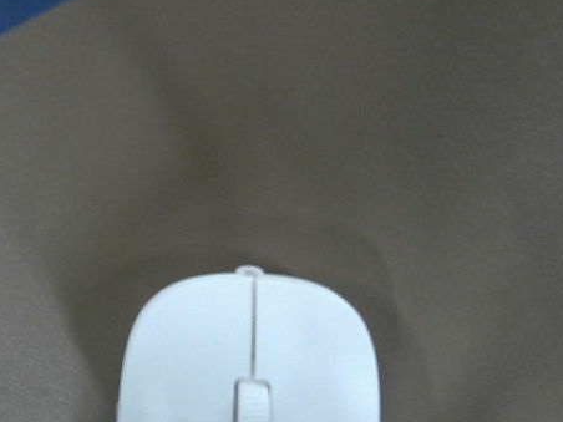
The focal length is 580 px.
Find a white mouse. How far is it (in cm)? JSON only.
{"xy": [249, 405], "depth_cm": 12.8}
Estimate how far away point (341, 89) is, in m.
0.126
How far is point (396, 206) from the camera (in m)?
0.135
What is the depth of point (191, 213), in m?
0.137
